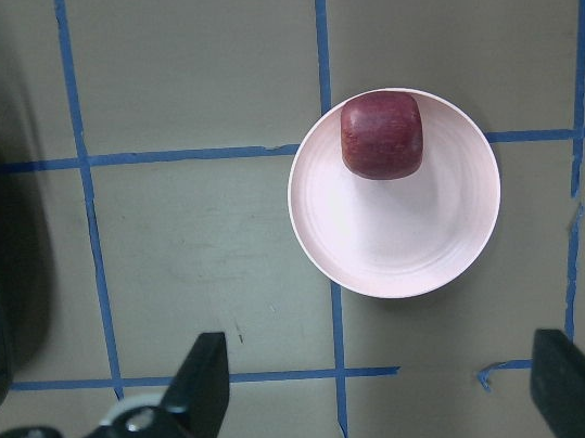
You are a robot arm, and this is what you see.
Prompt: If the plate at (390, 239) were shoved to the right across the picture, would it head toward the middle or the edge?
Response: the edge

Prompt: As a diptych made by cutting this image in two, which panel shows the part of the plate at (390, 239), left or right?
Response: right

